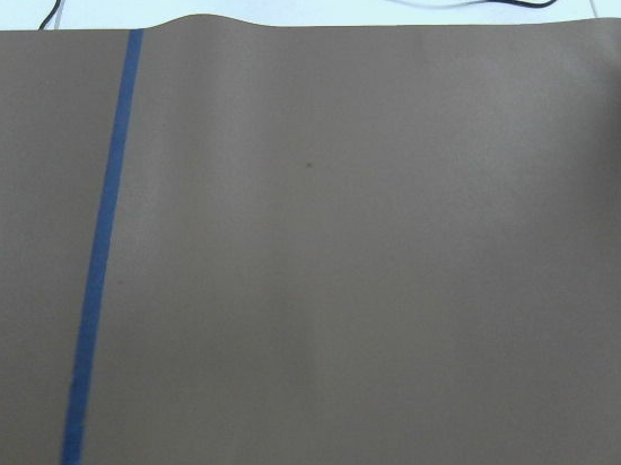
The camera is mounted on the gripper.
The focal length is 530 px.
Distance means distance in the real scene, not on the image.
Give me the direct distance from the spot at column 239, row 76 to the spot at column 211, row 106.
approx 3.5 centimetres

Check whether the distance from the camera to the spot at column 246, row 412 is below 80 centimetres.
yes

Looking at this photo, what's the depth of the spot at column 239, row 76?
Roughly 42.6 centimetres.

